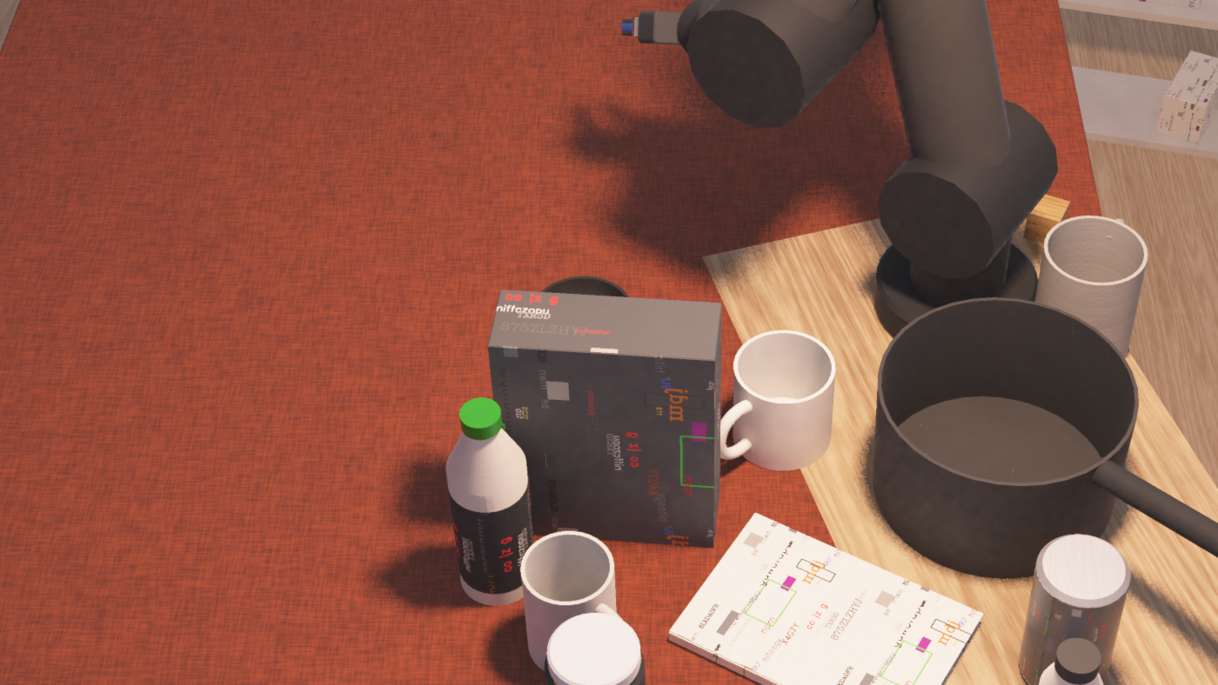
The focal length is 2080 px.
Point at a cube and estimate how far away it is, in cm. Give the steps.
Location: (1046, 217)
Edge pixels: (1030, 239), (1061, 199)
Size in the image = √((1061 - 1030)² + (239 - 199)²) = 51 px
Actual size ≈ 4.5 cm
Depth = focal length · actual size / size in the image = 2080 · 4.5 / 51 = 183.5 cm
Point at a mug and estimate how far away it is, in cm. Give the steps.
Location: (1094, 262)
Edge pixels: (1040, 270), (1139, 291)
Size in the image = √((1139 - 1040)² + (291 - 270)²) = 101 px
Actual size ≈ 8.2 cm
Depth = focal length · actual size / size in the image = 2080 · 8.2 / 101 = 168.9 cm
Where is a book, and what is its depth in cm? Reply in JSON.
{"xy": [820, 616], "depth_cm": 159.1}
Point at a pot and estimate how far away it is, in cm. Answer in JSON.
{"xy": [1008, 426], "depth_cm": 173.0}
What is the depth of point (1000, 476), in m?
1.692
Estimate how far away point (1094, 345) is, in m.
1.657
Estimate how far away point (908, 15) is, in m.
1.606
